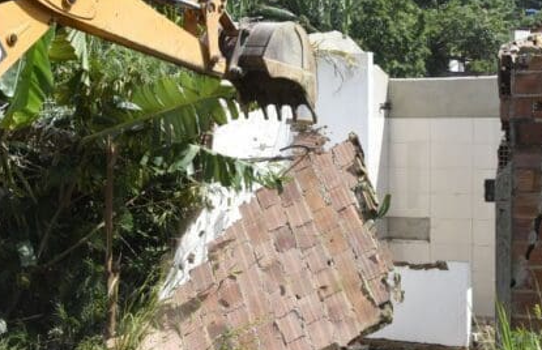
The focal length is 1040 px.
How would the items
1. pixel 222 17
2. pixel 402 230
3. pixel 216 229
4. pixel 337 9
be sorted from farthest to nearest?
1. pixel 337 9
2. pixel 402 230
3. pixel 216 229
4. pixel 222 17

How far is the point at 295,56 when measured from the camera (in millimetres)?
5984

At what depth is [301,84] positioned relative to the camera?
5955 millimetres

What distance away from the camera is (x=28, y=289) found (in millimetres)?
8277

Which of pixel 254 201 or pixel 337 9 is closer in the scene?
pixel 254 201

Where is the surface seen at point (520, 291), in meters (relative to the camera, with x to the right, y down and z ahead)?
(1.55, 0.73, 6.48)

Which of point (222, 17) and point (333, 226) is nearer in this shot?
point (222, 17)

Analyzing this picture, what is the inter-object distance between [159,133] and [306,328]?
201 centimetres

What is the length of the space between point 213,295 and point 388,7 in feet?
66.5

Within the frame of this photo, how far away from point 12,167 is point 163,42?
2964 mm

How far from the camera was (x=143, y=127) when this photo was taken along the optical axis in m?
8.08

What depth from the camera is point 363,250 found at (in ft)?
30.8

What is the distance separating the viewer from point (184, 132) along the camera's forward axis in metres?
7.97

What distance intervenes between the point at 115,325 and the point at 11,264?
1.15 m

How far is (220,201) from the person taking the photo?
886 cm

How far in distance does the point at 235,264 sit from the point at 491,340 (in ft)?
9.73

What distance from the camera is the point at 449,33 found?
29.5 metres

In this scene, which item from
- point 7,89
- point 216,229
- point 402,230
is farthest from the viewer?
point 402,230

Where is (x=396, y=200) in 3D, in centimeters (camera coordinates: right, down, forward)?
(194, 39, 1609)

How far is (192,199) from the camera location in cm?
850

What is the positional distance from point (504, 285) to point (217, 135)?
342 centimetres

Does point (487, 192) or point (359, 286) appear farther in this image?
point (359, 286)

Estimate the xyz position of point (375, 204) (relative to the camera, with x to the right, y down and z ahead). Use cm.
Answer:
(99, 28, 990)
